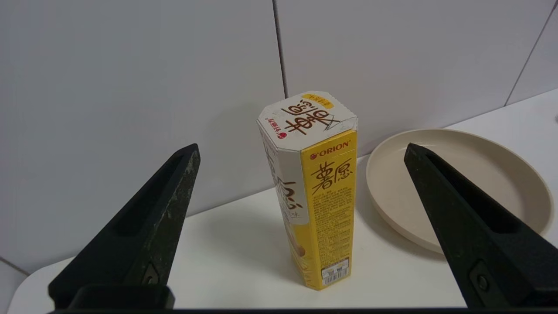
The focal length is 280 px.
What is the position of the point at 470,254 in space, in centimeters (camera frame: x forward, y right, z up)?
(7.9, 5.5, -2.8)

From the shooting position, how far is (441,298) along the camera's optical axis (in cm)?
29.6

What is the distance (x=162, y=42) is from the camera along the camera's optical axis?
26.2cm

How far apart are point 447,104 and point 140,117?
17.93 inches

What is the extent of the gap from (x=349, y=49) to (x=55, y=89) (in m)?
0.307

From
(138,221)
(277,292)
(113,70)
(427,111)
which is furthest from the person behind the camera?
(427,111)

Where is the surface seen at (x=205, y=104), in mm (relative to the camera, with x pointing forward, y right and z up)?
(316, -80, 57)

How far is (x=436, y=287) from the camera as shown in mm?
305

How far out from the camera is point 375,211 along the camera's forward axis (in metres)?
0.384

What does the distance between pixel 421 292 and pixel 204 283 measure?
25.1 cm

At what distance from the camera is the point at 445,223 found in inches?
3.60

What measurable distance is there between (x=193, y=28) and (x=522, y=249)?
0.277 metres

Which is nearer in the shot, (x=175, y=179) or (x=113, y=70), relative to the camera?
(x=175, y=179)

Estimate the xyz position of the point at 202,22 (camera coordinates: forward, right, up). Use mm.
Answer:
(262, -69, 124)

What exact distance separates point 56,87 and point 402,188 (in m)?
0.422

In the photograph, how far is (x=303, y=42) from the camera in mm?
307

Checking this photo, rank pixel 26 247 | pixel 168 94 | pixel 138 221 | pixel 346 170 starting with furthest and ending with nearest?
pixel 26 247, pixel 168 94, pixel 346 170, pixel 138 221

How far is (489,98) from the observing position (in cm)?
48.0

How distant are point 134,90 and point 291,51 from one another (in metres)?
0.169

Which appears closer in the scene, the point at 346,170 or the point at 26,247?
the point at 346,170

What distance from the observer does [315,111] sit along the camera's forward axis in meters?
0.195

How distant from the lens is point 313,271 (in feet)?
0.922

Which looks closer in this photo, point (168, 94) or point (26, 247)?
point (168, 94)
